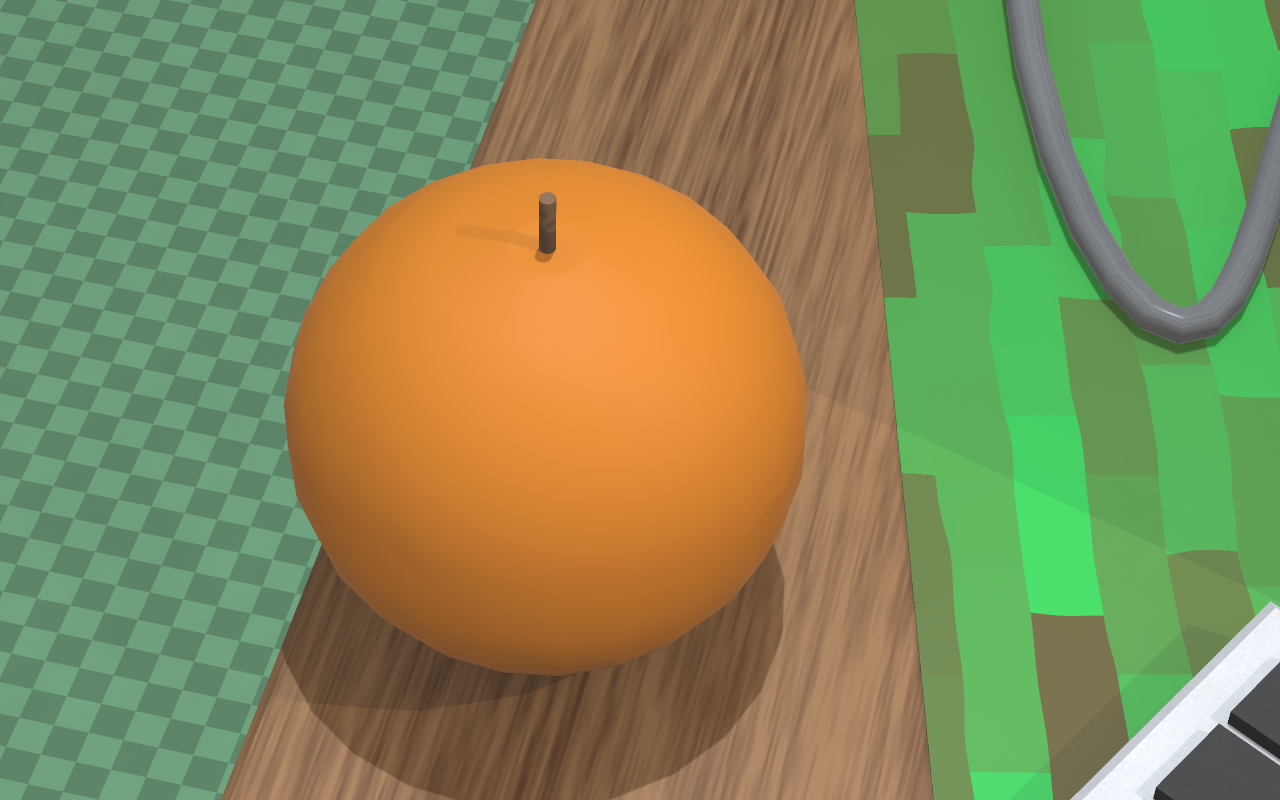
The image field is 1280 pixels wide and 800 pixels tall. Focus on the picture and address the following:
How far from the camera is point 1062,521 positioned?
1.711ft

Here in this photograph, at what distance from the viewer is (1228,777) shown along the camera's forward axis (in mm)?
468

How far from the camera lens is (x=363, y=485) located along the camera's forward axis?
1.498 ft

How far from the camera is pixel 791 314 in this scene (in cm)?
55.2

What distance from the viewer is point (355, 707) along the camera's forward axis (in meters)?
0.494

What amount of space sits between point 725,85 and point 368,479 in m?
0.162

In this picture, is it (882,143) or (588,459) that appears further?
(882,143)

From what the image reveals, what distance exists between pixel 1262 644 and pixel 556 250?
5.04 inches

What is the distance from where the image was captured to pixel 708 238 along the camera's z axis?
1.542 feet

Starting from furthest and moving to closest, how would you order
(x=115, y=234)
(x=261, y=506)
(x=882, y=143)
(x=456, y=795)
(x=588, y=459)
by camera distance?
(x=115, y=234) → (x=261, y=506) → (x=882, y=143) → (x=456, y=795) → (x=588, y=459)

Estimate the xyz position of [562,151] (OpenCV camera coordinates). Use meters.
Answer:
(-0.014, -0.046, 0.578)

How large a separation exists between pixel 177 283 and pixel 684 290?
1.273 meters

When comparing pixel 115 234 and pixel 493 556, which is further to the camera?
pixel 115 234

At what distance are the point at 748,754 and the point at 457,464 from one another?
76 mm

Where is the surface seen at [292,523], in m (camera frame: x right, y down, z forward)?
(-0.177, 0.063, 1.596)

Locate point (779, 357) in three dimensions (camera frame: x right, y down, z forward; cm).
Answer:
(2.1, -0.6, 46.9)

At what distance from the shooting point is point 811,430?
53.4cm

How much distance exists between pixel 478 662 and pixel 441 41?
138.7 centimetres

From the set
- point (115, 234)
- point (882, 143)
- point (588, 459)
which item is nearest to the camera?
point (588, 459)

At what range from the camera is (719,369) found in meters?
0.457

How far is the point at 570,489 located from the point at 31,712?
1.113 meters

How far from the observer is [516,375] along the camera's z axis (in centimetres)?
44.8
